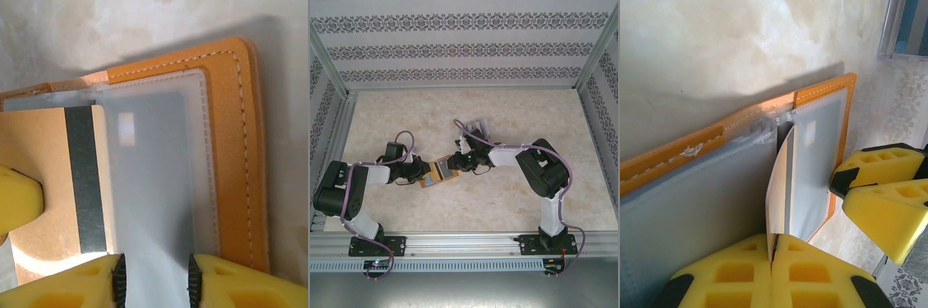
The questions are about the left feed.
I need to point straight at the open card holder at [234, 154]. How much left/right, how much up/down? No need to be exact.
=> right by 0.02 m, up by 0.04 m
